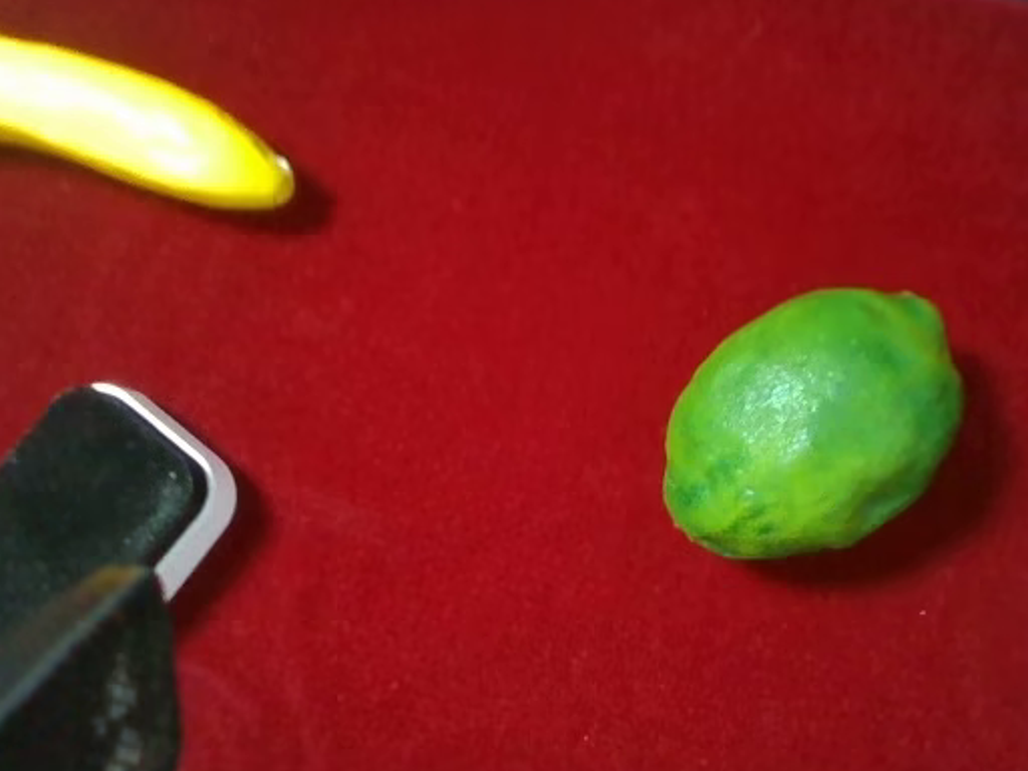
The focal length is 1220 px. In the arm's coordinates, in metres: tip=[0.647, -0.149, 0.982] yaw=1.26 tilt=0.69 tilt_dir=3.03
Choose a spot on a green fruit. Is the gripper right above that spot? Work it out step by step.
Green fruit: at (816, 422)
Where the gripper would land: (718, 669)
Error right in the picture ~ 0.029 m
Error up in the picture ~ 0.058 m
Picture right, in the arm's axes = (cos(yaw), sin(yaw)) = (cos(1.26), sin(1.26)) = (0.306, 0.952)
Picture up, in the arm's axes = (-sin(yaw), cos(yaw)) = (-0.952, 0.306)
Move = error right * picture right + error up * picture up = 0.029 * (0.306, 0.952) + 0.058 * (-0.952, 0.306) = (-0.046, 0.045) m
Goal = tip + move = (0.647, -0.149) + (-0.046, 0.045) = (0.601, -0.104) m
Distance to move = sqrt((-0.046)**2 + 0.045**2) = 0.064 m
Lined up (within 0.02 m)? 0.064 >= 0.02, so no
